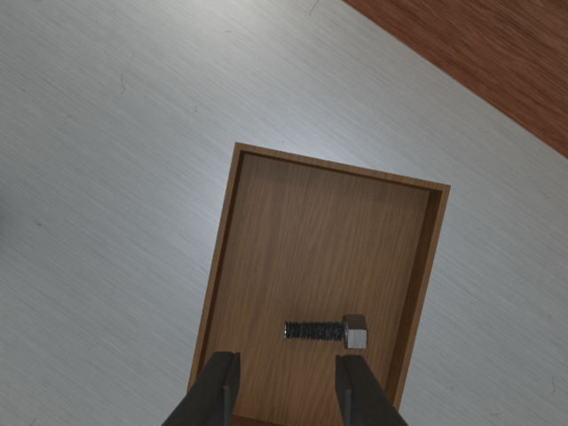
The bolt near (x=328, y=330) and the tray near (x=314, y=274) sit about 1.3 inches from each other.
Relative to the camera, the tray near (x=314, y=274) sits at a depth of 7.5 inches.
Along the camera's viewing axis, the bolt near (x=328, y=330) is 7.0 inches out.
